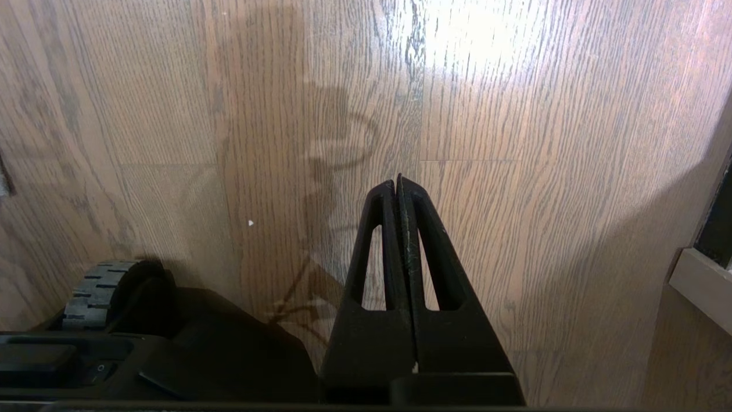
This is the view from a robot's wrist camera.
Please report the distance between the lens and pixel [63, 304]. Around 0.572 m
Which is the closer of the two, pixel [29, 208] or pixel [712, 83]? Pixel [712, 83]
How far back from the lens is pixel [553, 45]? Around 0.408 m
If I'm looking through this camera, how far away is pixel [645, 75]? Around 0.414 m
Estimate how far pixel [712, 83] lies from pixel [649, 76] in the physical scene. Around 0.070 m
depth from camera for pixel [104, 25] Around 0.410 m
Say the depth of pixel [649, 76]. Around 0.415 m
